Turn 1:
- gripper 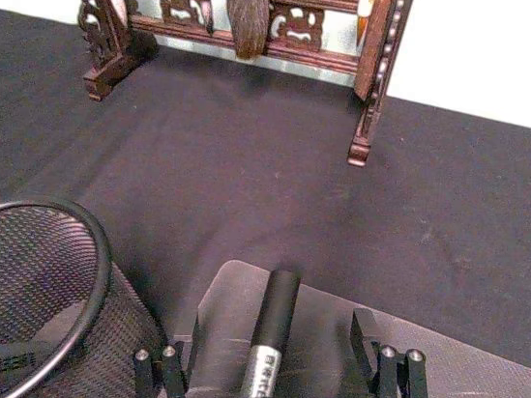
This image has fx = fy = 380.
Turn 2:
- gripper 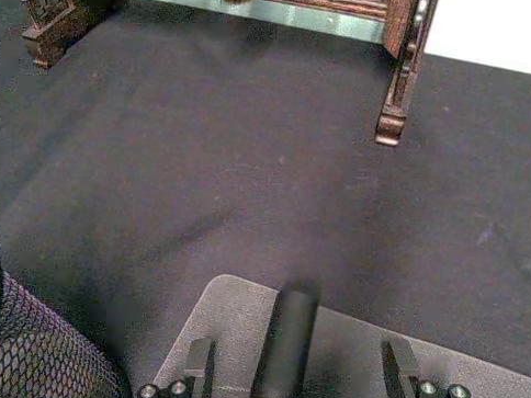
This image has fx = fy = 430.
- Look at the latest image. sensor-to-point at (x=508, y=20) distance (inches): 10.7
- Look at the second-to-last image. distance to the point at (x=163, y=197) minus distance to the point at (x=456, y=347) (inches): 2.8
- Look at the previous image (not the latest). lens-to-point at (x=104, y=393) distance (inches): 6.1
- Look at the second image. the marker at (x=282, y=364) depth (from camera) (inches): 6.3
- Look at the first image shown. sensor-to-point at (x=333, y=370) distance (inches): 8.0
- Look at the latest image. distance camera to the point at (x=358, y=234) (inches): 8.6
